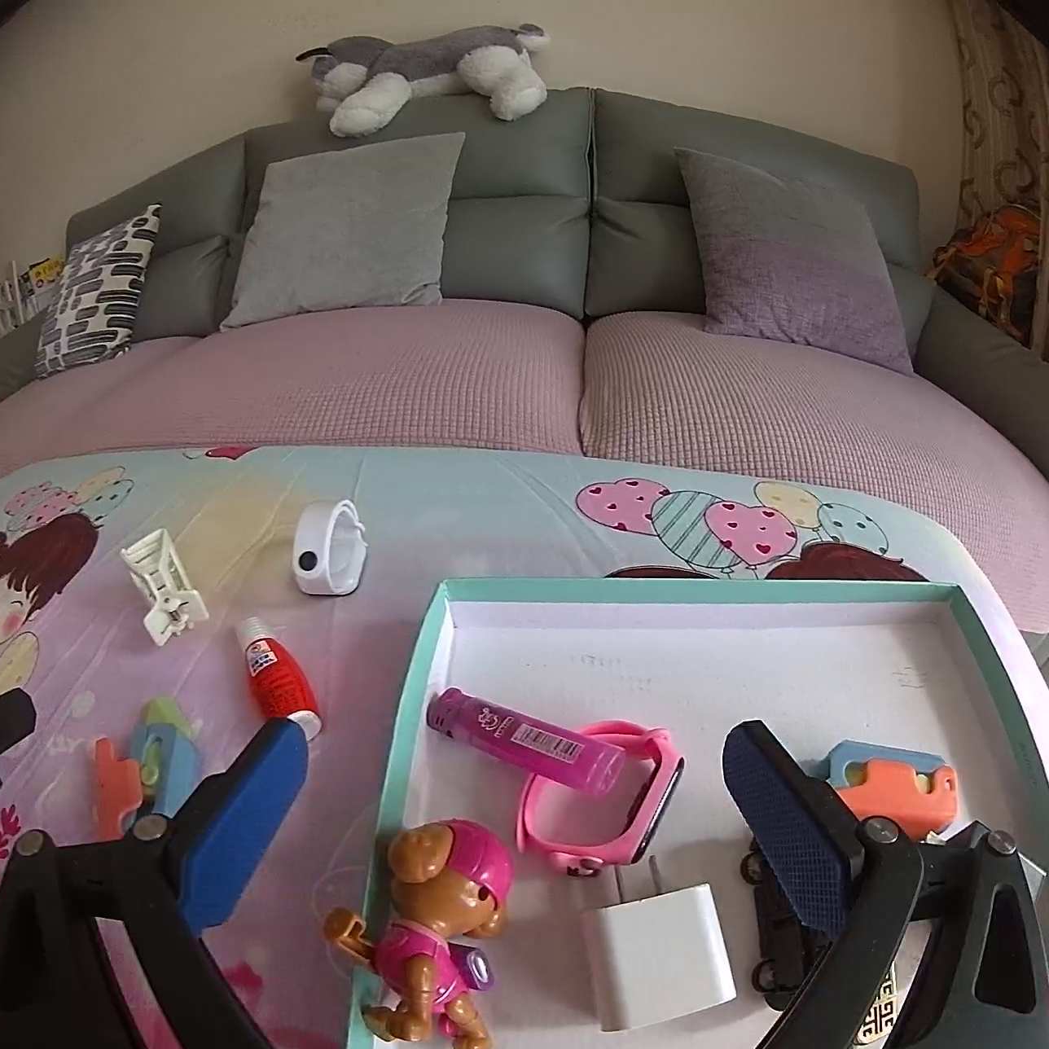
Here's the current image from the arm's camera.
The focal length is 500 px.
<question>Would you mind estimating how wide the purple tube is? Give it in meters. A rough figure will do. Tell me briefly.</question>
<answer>Best guess: 0.02 metres.</answer>
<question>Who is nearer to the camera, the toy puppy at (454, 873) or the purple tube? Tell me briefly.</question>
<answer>The toy puppy is closer.</answer>
